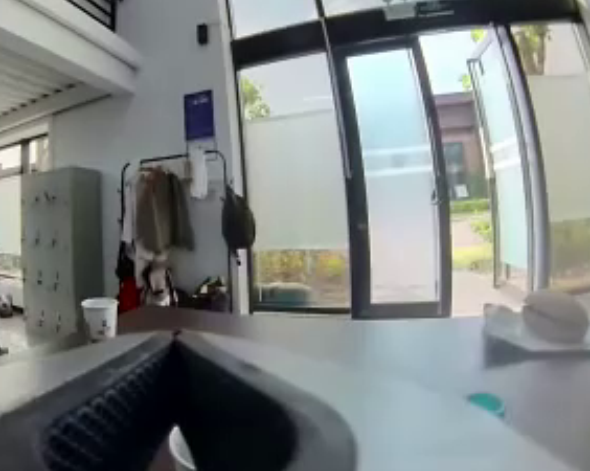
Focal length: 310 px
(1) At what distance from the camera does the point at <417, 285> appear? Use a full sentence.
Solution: From the viewpoint of this photo, the point at <417, 285> is 2.83 m away.
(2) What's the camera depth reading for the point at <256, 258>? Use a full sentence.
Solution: The distance between the lens and the point at <256, 258> is 2.99 m.
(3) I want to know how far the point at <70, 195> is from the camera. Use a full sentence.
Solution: In this image, the depth of the point at <70, 195> is roughly 2.43 m.
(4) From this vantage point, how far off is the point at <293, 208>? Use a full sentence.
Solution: Relative to the camera, the point at <293, 208> sits at a depth of 2.90 m.
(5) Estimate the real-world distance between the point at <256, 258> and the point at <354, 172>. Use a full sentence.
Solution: Going straight from the point at <256, 258> to the point at <354, 172> covers 1.16 m.
